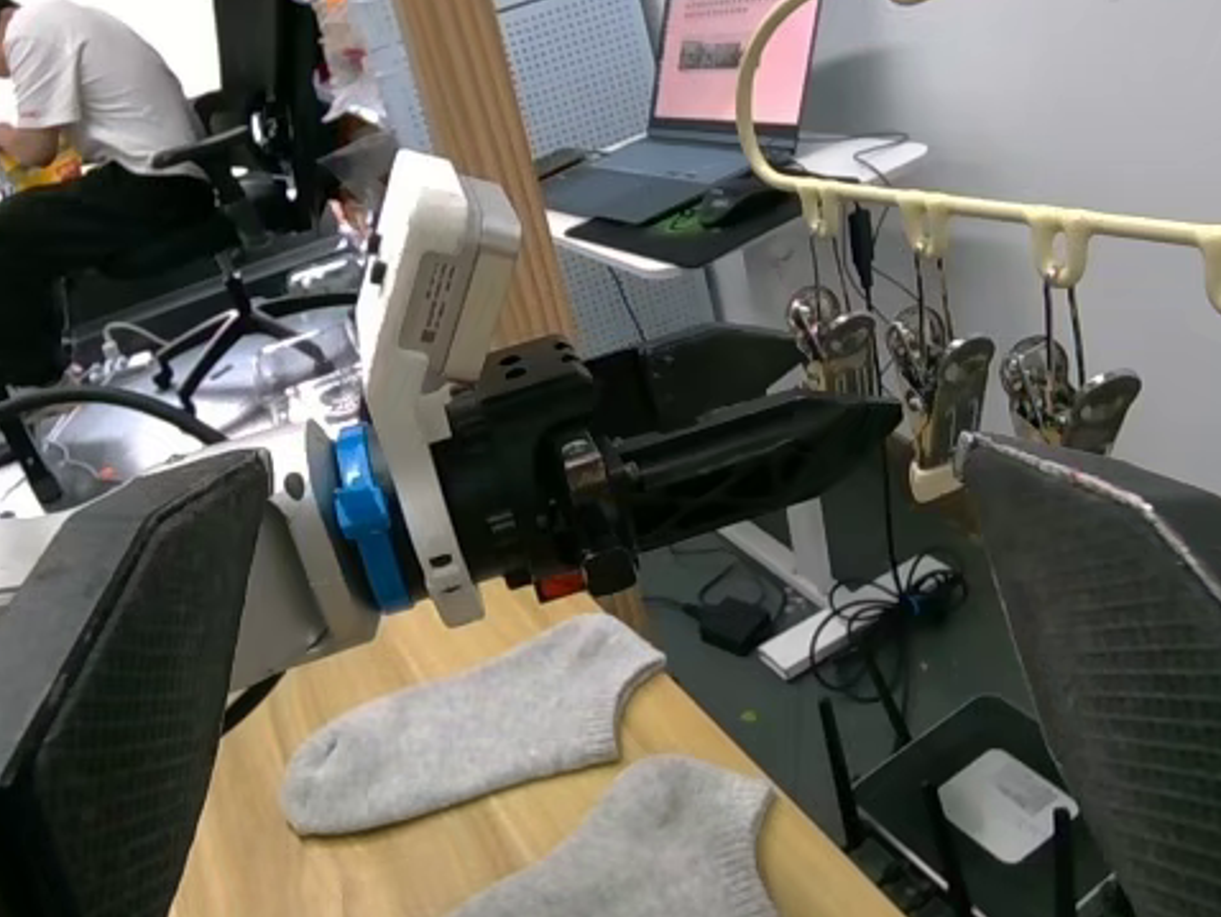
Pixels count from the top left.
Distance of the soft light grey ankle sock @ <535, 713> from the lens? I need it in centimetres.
47.5 cm

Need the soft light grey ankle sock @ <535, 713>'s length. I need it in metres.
0.192 m

